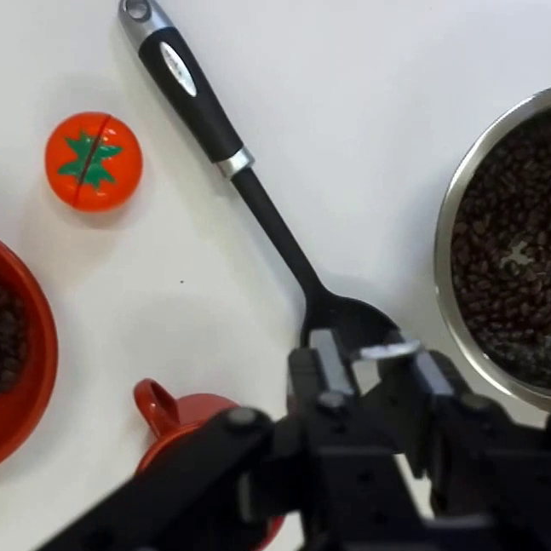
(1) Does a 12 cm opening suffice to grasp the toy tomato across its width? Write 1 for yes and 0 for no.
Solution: 1
